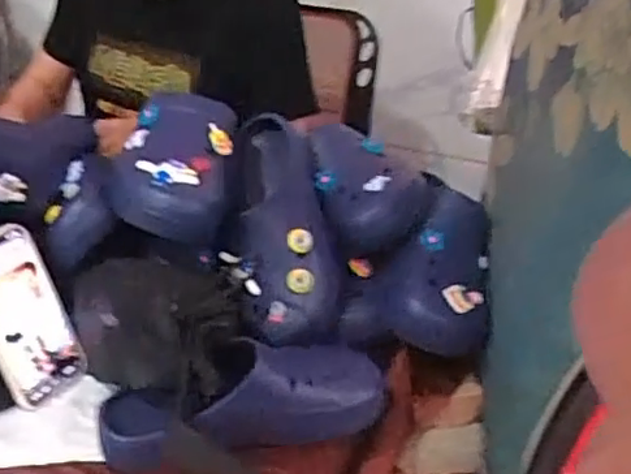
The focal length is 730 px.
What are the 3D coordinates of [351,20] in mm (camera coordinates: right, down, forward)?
(72, -432, 1465)

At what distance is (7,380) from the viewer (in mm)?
678

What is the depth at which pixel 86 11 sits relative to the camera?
1212mm

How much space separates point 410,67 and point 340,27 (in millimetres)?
280

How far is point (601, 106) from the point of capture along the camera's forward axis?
1.984 ft

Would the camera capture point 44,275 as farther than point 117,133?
No

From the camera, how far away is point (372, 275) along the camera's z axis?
0.83m

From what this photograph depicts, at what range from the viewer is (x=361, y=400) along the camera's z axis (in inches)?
27.16

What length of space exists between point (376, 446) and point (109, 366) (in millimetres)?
285

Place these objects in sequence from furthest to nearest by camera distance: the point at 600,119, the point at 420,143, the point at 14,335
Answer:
the point at 420,143, the point at 14,335, the point at 600,119

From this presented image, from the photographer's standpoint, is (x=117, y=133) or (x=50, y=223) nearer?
(x=50, y=223)

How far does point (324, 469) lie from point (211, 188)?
0.28m

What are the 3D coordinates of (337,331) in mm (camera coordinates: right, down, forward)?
(23, 99, 772)

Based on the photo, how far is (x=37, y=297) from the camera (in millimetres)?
712

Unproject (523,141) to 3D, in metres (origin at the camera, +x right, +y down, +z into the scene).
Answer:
(0.216, -0.099, 0.770)

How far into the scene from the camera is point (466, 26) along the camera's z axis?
136.0 cm

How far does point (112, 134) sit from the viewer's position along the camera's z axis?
1088 mm

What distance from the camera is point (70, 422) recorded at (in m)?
0.69

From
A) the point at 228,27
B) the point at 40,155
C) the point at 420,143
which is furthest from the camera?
the point at 420,143

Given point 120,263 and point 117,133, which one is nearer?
point 120,263

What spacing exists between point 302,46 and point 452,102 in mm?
484

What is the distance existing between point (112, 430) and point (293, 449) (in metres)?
0.16

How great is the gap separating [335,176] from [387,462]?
31.4 cm
